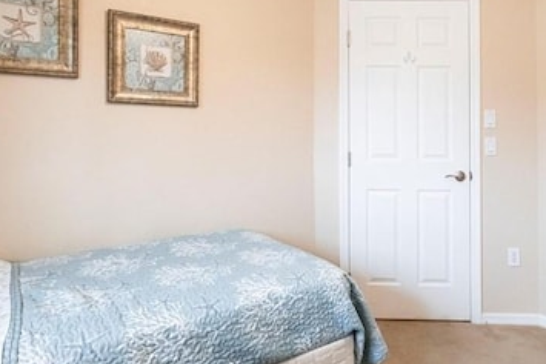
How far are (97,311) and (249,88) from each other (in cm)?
156

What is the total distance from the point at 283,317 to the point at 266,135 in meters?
1.33

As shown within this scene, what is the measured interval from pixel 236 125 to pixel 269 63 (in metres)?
0.43

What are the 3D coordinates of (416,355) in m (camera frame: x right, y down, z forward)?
(0.76, 0.91, 2.41)

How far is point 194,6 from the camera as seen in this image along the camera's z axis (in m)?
2.41

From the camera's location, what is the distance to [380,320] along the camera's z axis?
9.51 feet

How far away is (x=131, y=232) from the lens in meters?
2.32

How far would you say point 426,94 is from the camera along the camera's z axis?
8.91 feet

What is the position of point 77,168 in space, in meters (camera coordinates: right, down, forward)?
(-0.86, -0.07, 2.16)

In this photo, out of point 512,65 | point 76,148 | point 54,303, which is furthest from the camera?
point 512,65

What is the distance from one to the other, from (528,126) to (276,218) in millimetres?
1662

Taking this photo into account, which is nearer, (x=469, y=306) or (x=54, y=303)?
(x=54, y=303)

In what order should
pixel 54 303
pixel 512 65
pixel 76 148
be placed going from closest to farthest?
pixel 54 303, pixel 76 148, pixel 512 65

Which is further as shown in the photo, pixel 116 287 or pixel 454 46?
pixel 454 46

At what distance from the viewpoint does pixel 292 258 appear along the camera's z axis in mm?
1884

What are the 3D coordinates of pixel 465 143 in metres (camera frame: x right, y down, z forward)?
(1.21, -0.24, 2.70)

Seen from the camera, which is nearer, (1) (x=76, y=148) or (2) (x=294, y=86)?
(1) (x=76, y=148)

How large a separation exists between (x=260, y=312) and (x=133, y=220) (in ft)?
3.33

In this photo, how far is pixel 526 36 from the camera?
102 inches

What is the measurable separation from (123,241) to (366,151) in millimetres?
1480

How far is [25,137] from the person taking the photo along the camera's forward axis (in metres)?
2.03

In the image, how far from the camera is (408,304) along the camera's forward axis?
2.86 metres

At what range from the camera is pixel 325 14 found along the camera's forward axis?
2782mm
